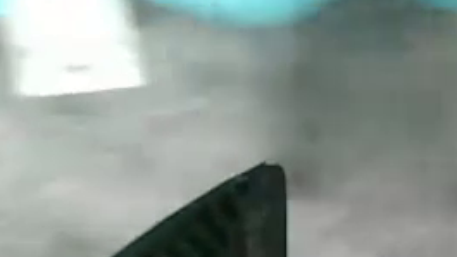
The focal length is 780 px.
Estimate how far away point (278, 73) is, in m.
0.117
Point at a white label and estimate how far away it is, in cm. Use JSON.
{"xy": [73, 37], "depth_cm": 11.3}
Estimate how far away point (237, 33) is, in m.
0.114
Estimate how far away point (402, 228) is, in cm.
12.8
